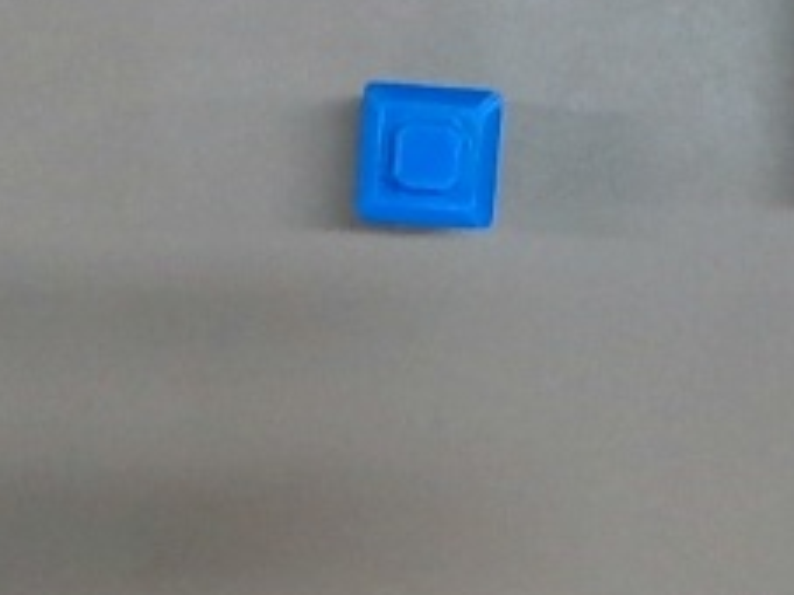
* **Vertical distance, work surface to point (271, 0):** 0.0 inches
